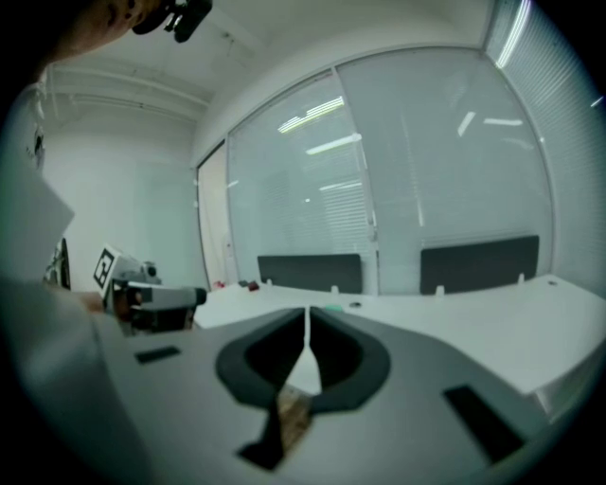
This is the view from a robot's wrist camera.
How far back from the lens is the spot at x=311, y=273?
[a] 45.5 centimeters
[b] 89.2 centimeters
b
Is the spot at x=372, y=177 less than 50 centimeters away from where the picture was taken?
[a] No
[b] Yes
a
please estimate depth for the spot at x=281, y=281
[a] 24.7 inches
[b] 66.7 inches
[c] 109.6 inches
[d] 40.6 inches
d
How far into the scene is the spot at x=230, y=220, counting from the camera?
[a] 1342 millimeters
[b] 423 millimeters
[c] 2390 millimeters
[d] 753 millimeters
a
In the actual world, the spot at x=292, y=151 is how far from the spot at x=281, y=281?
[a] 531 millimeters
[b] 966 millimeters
b
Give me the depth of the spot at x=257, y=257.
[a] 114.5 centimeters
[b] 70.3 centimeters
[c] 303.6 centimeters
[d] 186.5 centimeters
a
